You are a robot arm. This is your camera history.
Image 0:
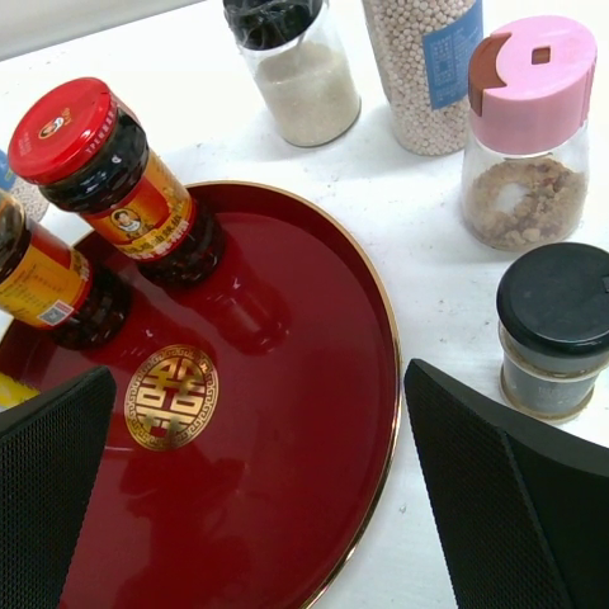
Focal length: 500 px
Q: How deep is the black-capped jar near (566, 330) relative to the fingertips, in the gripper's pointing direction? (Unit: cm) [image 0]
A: 1.2
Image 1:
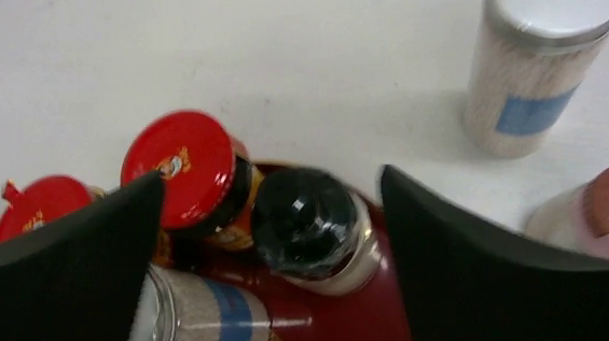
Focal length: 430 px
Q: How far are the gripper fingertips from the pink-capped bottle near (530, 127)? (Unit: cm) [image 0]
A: 15.5
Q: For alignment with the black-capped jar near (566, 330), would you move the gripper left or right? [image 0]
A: right
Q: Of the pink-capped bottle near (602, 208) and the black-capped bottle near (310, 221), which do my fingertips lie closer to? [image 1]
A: black-capped bottle
